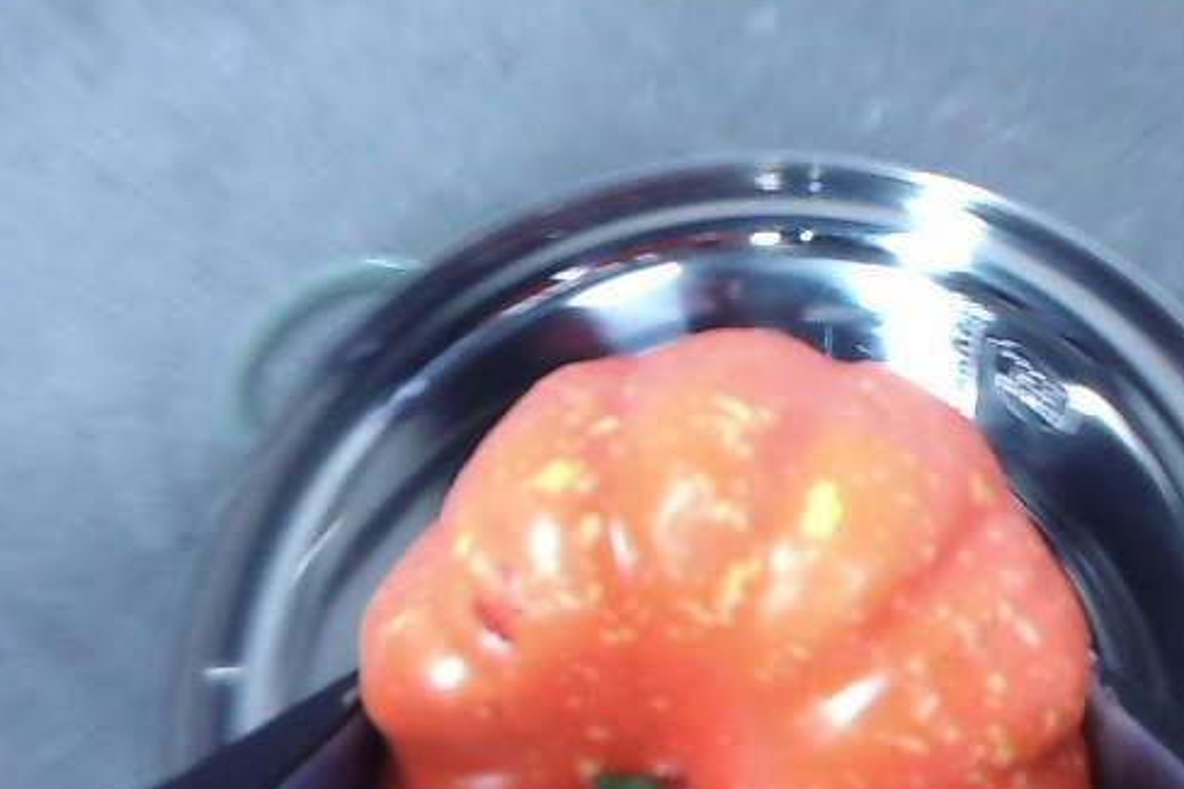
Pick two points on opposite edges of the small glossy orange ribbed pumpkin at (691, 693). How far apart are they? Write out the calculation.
Real size ~ 7.5 cm
Opposite edges: (362, 693), (1083, 693)
Size in pixels = 1083 - 362 = 721 px
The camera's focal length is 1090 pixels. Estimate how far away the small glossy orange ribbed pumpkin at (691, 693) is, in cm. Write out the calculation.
Depth = focal length * real size / size in pixels = 1090 * 7.5 / 721 = 11.3 cm
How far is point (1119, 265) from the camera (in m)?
0.249
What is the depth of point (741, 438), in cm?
11.1
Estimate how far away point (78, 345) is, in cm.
45.0
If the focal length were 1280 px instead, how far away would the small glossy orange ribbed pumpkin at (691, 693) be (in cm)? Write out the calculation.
Depth = focal length * real size / size in pixels = 1280 * 7.5 / 721 = 13.3 cm
